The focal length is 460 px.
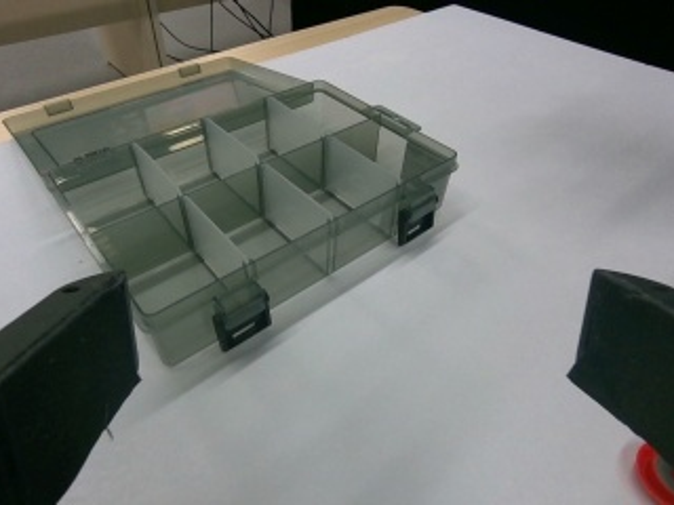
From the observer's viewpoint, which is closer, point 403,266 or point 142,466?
point 142,466

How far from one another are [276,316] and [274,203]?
0.069 metres

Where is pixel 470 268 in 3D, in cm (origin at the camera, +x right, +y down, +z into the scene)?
(7.5, 0.9, 26.0)

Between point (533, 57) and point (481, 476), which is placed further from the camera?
point (533, 57)

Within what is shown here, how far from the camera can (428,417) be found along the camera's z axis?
0.636ft

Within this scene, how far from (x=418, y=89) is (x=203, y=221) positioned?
0.287m

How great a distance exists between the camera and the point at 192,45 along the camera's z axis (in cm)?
208.7

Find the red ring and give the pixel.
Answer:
(656, 476)

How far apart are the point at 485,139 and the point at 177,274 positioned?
0.261 metres

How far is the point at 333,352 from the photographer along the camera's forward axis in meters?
0.214

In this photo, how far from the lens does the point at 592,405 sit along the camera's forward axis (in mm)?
203

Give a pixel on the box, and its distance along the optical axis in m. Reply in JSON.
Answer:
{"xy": [243, 198], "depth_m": 0.259}

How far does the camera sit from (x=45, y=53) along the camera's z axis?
79.44 inches

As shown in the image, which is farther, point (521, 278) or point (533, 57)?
point (533, 57)

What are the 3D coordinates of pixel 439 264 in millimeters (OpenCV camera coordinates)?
(57, 7, 260)

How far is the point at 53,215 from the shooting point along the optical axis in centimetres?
27.5

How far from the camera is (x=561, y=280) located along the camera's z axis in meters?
0.257

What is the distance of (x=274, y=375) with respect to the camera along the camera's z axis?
20.3cm

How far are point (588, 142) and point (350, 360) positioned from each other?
0.292 metres
